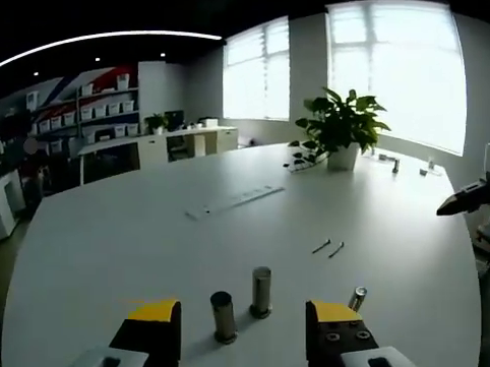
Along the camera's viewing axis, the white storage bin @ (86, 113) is 141 in out.
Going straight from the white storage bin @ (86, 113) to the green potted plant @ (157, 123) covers 95 in.
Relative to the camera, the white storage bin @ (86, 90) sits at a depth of 136 in.
